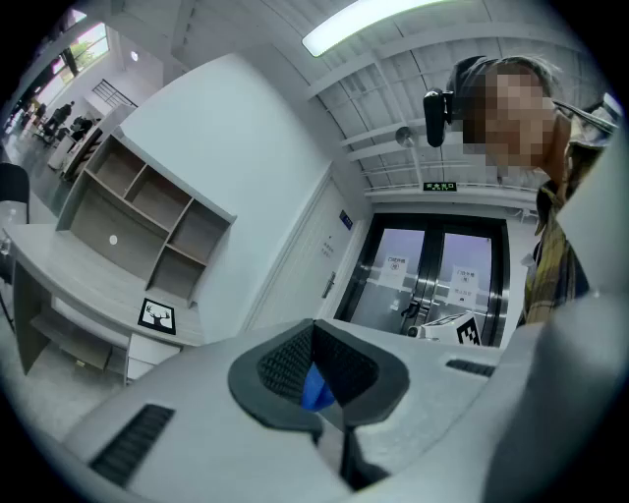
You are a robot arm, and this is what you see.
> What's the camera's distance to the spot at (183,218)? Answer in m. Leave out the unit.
0.682
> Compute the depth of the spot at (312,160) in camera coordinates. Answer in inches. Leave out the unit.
50.9
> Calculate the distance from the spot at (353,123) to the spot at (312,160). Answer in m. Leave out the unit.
0.770
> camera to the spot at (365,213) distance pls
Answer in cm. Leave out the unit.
213.1
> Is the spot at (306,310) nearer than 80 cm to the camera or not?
no
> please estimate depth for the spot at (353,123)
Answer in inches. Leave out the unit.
53.7
